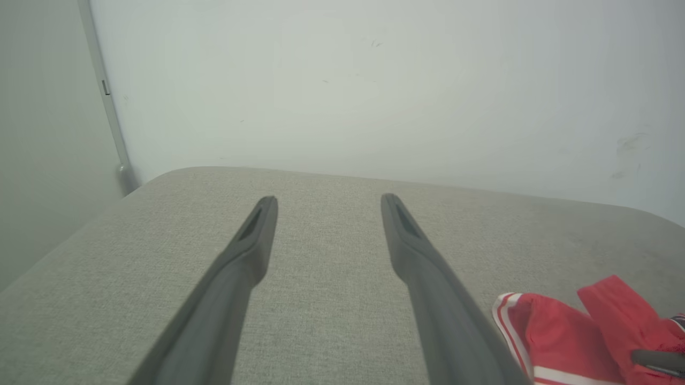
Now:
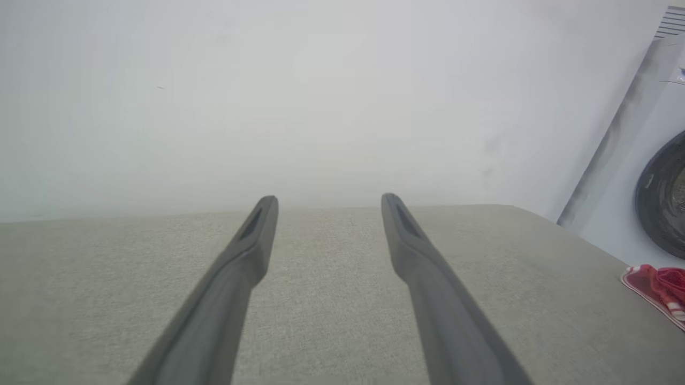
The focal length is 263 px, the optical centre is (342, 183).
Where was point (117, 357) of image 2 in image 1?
[334, 239]
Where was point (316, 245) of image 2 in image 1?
[445, 205]
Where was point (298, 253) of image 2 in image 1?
[432, 207]
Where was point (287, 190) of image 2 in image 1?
[408, 168]
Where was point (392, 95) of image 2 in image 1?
[517, 87]
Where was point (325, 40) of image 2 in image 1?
[460, 39]
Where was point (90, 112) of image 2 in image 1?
[278, 98]
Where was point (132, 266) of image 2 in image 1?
[324, 197]
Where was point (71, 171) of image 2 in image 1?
[260, 139]
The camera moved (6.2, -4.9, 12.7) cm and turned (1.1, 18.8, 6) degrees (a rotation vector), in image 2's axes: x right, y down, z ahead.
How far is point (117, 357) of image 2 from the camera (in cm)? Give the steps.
In image 1: (334, 239)
Lens distortion: too large to triangulate
Estimated depth ≈ 18.8 cm
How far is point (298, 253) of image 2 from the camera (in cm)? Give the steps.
In image 1: (432, 207)
Lens distortion: small
Without the rotation = (432, 207) rotated by (-1.1, -18.8, -6) degrees = (345, 206)
Shift in x = 345 - 298 = 47 px
Pixels from centre = 345 - 342 = 3 px
Depth = (focal length * move right - pixels from centre * move ahead) / shift = (263 * 6.2 - 3 * 12.7) / 47 = (1630.6 - 38.1) / 47 = 1592.5 / 47 = 33.9 cm
